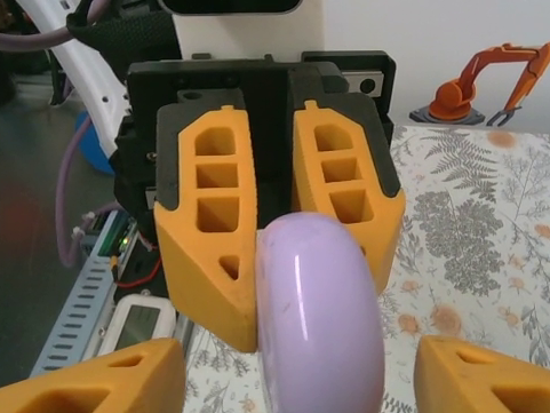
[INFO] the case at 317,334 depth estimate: 8 centimetres.
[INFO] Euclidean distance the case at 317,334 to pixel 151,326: 37 centimetres.
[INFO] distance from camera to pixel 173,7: 13 centimetres.
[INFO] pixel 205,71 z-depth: 15 centimetres.
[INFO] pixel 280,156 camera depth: 17 centimetres.
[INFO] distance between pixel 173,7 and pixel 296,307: 9 centimetres.
